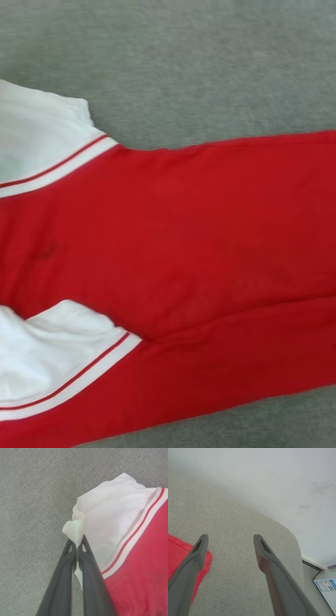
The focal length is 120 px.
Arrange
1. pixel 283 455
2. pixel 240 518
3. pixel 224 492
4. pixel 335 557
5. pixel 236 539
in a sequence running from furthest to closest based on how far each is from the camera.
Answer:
1. pixel 335 557
2. pixel 224 492
3. pixel 283 455
4. pixel 240 518
5. pixel 236 539

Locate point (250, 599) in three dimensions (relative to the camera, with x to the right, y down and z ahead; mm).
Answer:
(-4, 138, 238)

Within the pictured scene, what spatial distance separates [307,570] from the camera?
92.5 cm

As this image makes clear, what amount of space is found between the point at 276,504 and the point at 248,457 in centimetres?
23.3

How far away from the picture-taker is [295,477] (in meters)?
0.458

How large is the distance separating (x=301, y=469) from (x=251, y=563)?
14.73 inches

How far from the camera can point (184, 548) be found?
0.202 m

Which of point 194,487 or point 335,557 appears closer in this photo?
point 194,487

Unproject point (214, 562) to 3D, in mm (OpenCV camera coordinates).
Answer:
(-77, 64, 229)

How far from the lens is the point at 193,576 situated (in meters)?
0.068

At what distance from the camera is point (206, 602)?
0.191 metres

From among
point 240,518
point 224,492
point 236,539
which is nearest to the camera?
point 236,539

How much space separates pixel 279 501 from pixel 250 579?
38.8 centimetres

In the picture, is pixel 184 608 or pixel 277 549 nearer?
pixel 184 608

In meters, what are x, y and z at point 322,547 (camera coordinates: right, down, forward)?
(0.394, 0.089, 0.732)

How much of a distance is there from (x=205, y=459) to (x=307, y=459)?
373mm

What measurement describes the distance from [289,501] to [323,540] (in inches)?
12.48

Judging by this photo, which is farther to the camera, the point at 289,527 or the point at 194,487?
the point at 289,527

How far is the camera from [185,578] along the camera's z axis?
6.1 centimetres

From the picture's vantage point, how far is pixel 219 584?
216 mm

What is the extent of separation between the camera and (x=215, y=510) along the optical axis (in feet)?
0.983

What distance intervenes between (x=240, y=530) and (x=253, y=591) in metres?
0.148

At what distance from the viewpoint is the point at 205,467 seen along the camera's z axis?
453mm
